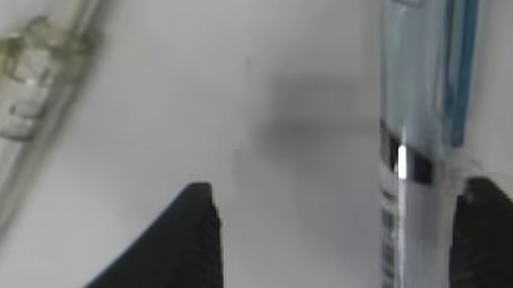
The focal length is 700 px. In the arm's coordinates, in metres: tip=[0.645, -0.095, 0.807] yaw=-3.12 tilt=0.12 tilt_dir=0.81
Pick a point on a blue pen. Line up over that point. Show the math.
Blue pen: at (411, 152)
Spot straight below the gripper: (336, 157)
Gap right in the image ≈ 0.013 m
Gap up in the image ≈ 0.008 m
Image right, in the arm's axes = (cos(yaw), sin(yaw)) = (cos(-3.12), sin(-3.12)) = (-1.000, -0.022)
Image up, in the arm's axes = (-sin(yaw), cos(yaw)) = (0.022, -1.000)
Move = gap right * image right + gap up * image up = 0.013 * (-1.000, -0.022) + 0.008 * (0.022, -1.000) = (-0.013, -0.008) m
Goal = tip + move = (0.645, -0.095) + (-0.013, -0.008) = (0.632, -0.103) m
Length of the move = sqrt((-0.013)^2 + (-0.008)^2) = 0.015 m
Lined up to begin with (within 0.02 m)? 0.015 < 0.02, so yes
